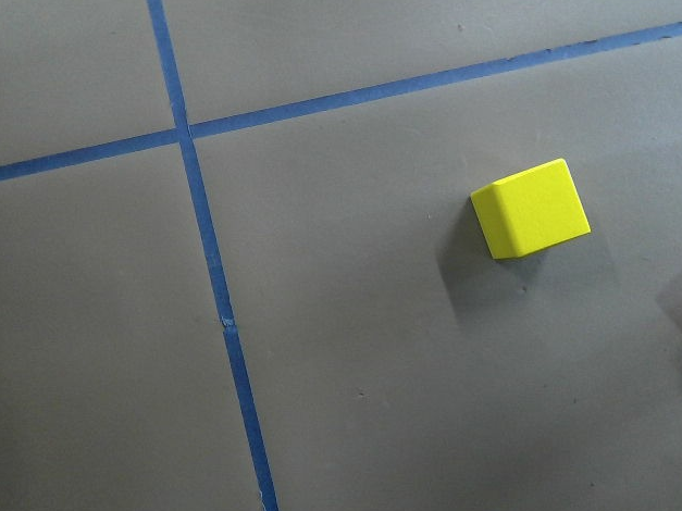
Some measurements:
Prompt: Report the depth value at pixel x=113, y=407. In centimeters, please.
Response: 33.7

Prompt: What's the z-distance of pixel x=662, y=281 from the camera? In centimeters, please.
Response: 36.1

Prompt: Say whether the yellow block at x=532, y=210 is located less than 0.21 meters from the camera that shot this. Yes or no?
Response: no

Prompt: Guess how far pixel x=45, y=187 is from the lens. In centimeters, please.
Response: 34.1

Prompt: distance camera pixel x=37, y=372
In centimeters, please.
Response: 33.5

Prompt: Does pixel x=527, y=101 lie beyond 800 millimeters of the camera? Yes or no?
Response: no

